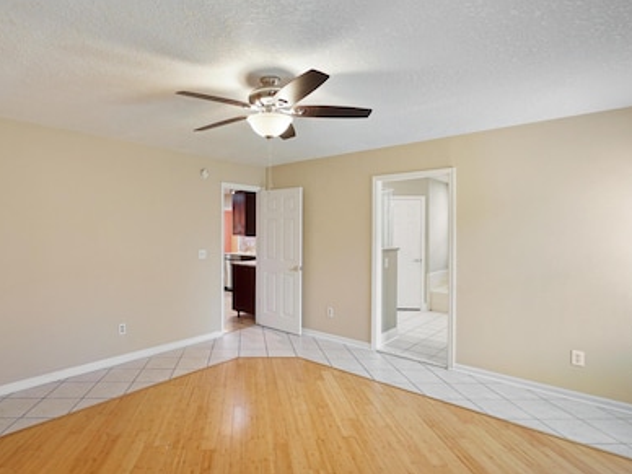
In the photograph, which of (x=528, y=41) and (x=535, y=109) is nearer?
(x=528, y=41)

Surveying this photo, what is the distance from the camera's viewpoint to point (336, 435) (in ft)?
8.69

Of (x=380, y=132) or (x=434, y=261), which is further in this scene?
(x=434, y=261)

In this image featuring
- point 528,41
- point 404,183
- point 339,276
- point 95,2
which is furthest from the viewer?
point 404,183

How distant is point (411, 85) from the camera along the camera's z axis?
8.36 feet

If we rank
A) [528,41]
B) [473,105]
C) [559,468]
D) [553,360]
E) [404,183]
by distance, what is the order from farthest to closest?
1. [404,183]
2. [553,360]
3. [473,105]
4. [559,468]
5. [528,41]

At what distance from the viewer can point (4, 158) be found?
8.47 ft

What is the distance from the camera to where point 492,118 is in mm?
3435

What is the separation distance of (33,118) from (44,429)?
8.49 feet

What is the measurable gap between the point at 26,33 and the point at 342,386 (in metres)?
3.59

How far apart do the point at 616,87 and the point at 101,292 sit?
184 inches

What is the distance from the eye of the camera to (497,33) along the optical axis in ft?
6.40

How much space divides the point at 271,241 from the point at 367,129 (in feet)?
7.57

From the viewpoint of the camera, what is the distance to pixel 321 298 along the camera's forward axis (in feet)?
16.1

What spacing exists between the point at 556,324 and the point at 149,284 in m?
4.07

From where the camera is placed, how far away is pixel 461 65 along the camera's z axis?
2310mm

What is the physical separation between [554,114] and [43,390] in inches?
204

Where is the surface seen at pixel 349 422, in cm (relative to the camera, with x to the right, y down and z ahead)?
(20, 144, 284)

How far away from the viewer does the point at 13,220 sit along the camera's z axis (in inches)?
105

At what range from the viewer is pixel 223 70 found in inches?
81.1

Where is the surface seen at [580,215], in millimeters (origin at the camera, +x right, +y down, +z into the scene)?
(2168, -196, 3484)

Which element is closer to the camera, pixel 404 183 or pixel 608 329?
pixel 608 329

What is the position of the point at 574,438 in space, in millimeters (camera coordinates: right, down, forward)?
(1731, 1413, 2903)
